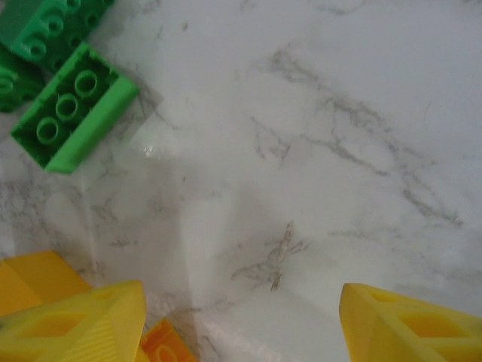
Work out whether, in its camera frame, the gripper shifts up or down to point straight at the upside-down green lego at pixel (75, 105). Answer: Up
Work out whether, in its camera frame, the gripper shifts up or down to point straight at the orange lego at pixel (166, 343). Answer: Down
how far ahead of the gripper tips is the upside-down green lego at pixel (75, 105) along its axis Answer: 91 millimeters
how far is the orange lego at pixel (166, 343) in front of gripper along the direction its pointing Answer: 29 millimeters
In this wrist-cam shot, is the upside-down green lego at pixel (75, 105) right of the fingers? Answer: No
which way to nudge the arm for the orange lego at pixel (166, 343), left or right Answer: Left
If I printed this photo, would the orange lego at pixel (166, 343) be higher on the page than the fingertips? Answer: No
